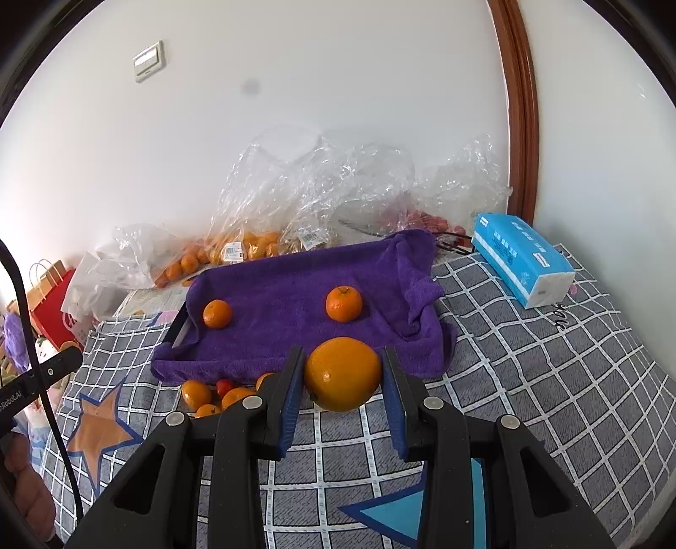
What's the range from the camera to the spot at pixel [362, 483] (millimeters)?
159
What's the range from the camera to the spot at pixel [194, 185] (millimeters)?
474
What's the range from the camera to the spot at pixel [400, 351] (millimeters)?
223
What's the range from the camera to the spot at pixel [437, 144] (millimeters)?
454
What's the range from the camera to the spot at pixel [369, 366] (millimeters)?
104
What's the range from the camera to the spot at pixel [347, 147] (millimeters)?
459
